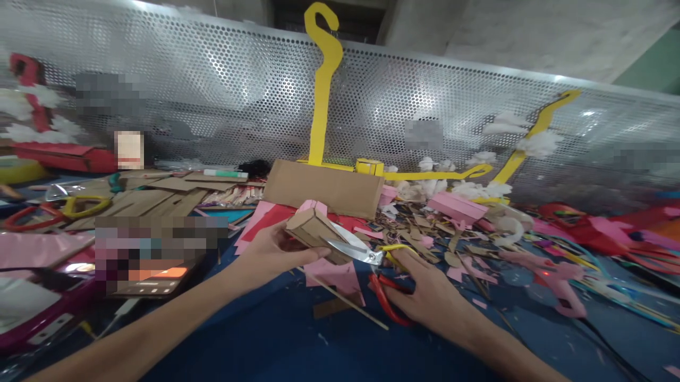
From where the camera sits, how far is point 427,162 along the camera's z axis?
1.677ft

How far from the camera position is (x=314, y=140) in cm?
46.1

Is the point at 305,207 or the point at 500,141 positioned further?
the point at 500,141

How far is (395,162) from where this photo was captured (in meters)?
0.560

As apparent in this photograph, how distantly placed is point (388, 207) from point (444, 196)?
17.1cm

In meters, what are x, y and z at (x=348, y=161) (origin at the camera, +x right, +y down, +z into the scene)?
(0.055, -0.128, 0.558)

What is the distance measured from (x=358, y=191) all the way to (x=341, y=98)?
341 millimetres

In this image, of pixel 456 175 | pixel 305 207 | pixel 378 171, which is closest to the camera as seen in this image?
pixel 305 207

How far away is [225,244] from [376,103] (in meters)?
0.574

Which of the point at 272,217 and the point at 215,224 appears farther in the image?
the point at 272,217

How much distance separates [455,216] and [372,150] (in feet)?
1.147

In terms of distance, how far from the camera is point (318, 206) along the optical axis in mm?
410

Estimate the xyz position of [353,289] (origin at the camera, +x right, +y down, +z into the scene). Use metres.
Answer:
(0.034, 0.211, 0.267)

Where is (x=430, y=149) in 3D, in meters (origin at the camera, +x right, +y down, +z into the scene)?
(0.318, -0.178, 0.544)

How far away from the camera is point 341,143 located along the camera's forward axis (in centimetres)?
52.9

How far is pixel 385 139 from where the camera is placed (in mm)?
519

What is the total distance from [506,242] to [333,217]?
1.479ft

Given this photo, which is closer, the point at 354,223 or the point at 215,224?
the point at 215,224

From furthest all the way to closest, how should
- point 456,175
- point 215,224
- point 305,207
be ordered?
point 456,175, point 305,207, point 215,224

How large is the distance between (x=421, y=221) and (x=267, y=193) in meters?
0.431

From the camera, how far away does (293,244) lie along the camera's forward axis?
25.0cm

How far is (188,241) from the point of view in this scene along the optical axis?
281 millimetres

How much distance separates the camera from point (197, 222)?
29.3cm
